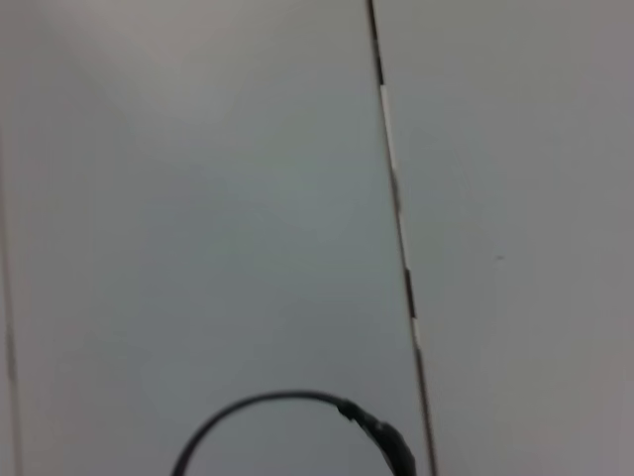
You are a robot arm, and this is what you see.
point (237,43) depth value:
56.9 centimeters.
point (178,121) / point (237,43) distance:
9.2 centimeters.
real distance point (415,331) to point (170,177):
27.0 centimeters.
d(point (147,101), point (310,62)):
16.4 centimeters.
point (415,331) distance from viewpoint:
51.4 centimeters.
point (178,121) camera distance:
57.5 centimeters.
